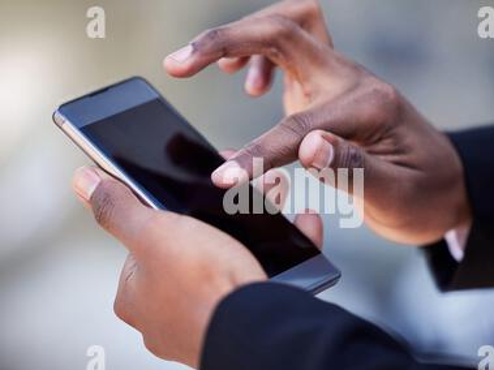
The longest visible dimension of the smartphone at (184,176) is 13.6 cm.
The scene depth at the smartphone at (184,176) is 61.8 cm.
